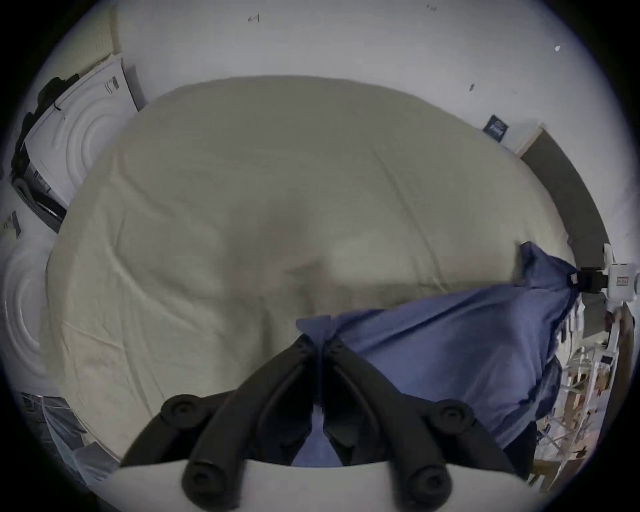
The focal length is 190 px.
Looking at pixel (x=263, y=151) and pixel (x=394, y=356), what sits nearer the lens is pixel (x=394, y=356).
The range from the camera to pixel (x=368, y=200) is 9 inches.
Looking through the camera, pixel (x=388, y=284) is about 8 inches away.
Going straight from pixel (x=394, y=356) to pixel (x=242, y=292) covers 7 inches.
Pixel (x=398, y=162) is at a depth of 11 inches.
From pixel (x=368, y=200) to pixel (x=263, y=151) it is 7 inches.
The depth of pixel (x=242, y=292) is 7 inches.
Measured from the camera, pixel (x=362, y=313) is 7 inches away.
